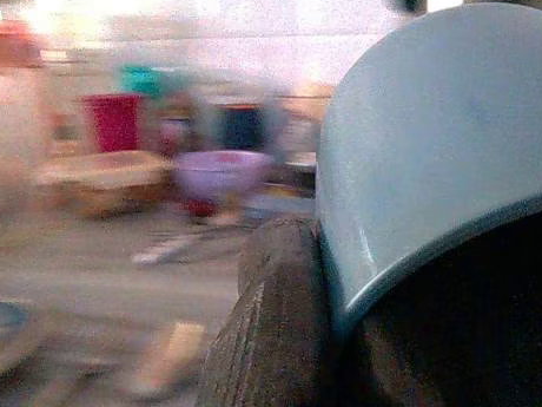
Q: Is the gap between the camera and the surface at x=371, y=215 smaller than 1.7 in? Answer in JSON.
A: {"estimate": false}
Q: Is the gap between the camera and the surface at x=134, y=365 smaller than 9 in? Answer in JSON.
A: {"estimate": false}
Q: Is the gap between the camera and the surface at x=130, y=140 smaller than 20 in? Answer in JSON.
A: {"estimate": false}
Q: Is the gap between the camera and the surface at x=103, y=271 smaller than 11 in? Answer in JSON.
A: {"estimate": false}
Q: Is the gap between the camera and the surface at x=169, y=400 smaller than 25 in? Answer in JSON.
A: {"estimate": true}
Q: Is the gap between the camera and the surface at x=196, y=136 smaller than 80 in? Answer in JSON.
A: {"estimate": true}
